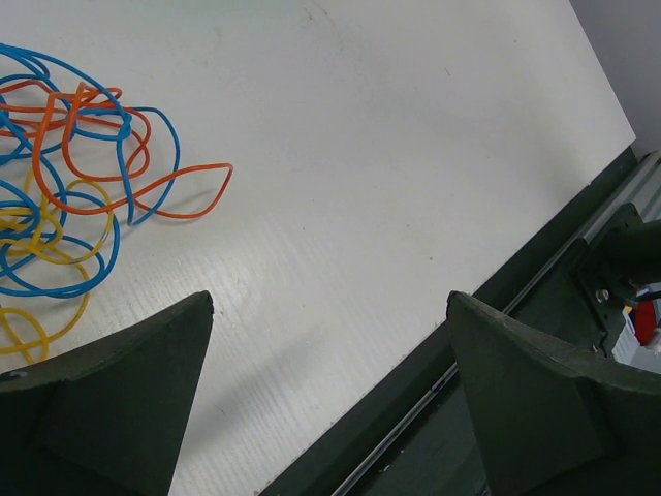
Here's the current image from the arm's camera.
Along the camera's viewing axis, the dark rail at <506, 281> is 335 mm out.
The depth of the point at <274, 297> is 215 mm.
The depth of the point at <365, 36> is 307 mm.
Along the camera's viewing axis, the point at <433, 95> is 337 mm out.
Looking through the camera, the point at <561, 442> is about 75 mm away.
